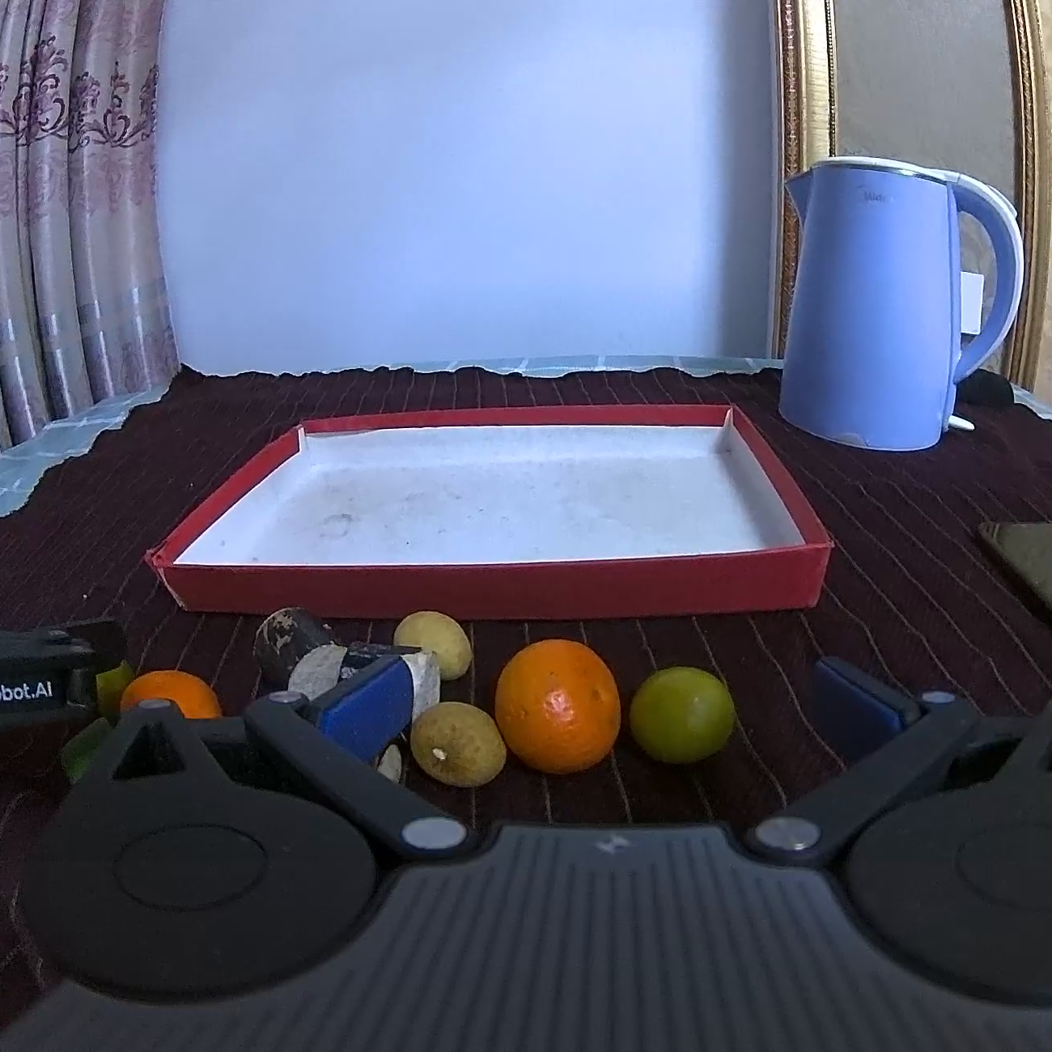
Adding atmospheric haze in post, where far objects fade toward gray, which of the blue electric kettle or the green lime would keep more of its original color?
the green lime

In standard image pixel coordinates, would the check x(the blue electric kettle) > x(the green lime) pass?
yes

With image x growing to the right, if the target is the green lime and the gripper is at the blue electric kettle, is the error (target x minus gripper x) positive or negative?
negative

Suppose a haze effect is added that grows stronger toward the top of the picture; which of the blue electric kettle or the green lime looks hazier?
the blue electric kettle

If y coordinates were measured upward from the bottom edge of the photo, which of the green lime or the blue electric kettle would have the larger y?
the blue electric kettle

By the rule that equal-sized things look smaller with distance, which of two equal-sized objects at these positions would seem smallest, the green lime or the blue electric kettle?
the blue electric kettle

